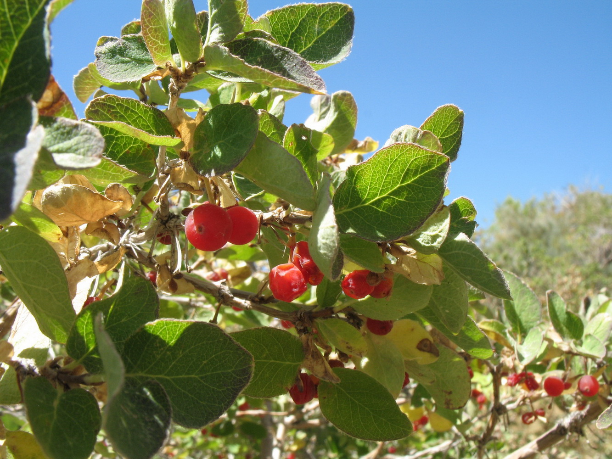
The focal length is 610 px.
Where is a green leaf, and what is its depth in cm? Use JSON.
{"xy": [189, 367], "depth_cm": 9.5}
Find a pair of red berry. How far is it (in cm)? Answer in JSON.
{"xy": [220, 226], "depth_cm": 10.4}
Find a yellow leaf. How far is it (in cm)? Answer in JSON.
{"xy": [75, 205], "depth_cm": 10.8}
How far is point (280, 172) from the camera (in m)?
0.100
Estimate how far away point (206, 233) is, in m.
0.104
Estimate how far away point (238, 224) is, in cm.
10.8
